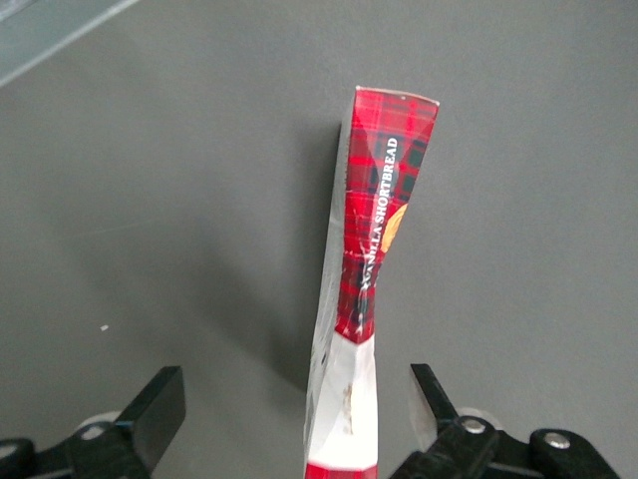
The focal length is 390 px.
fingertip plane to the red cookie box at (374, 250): 2.3 centimeters
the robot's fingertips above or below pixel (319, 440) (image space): above
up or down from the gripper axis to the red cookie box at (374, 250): up
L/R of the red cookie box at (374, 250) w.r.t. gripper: right
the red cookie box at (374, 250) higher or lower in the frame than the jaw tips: higher
